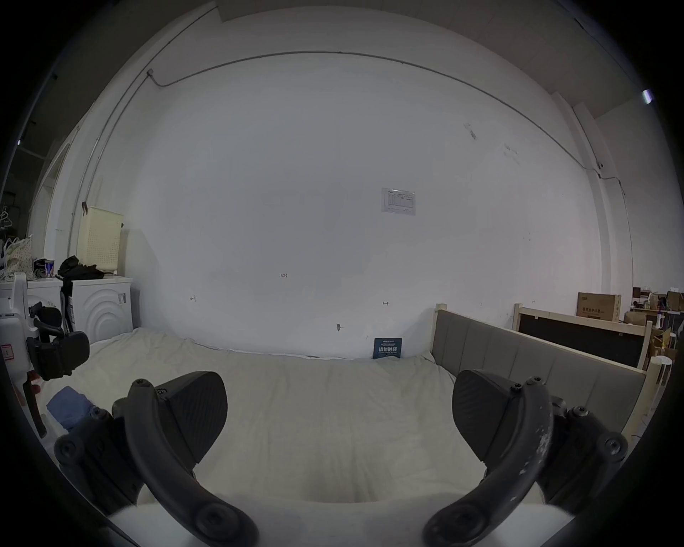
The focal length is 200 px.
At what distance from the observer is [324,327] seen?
3.819 ft

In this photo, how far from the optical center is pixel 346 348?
3.837 ft

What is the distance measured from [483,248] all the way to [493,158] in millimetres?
892

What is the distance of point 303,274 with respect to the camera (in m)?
1.163

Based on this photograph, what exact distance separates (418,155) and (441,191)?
0.310 m

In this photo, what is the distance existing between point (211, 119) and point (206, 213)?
88.3 cm

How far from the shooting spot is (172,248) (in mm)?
1103

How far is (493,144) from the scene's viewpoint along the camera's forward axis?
4.157 feet

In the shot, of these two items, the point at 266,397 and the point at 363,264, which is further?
the point at 363,264

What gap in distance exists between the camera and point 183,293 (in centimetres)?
110.5

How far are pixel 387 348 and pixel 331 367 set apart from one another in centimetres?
39.4

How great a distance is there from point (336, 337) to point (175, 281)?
1179mm

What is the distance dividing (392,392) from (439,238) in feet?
3.217

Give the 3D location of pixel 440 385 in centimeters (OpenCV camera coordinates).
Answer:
(43.2, 48.9, 73.7)

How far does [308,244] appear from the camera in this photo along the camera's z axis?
116.7cm

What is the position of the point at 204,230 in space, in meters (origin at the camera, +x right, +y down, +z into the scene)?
(-0.915, -0.288, 1.122)

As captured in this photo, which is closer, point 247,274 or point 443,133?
point 247,274

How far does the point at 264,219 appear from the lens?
1.150 meters

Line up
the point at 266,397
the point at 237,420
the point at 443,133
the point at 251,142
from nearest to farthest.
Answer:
the point at 237,420 < the point at 266,397 < the point at 251,142 < the point at 443,133

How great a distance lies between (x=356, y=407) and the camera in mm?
622

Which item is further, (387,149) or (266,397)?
(387,149)

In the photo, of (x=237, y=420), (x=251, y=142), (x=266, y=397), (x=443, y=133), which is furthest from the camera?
(x=443, y=133)

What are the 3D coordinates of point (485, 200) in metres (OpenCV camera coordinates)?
(1.115, -0.571, 1.252)
